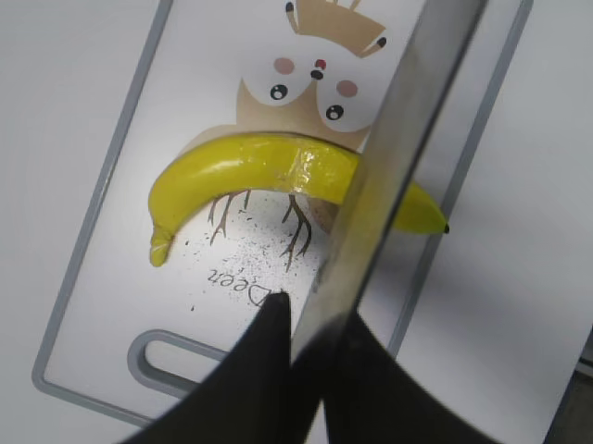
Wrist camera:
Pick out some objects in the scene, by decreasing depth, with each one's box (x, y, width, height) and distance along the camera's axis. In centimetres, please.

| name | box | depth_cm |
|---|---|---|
| white cutting board | [44, 0, 475, 419] | 30.1 |
| yellow banana | [148, 133, 300, 133] | 26.5 |

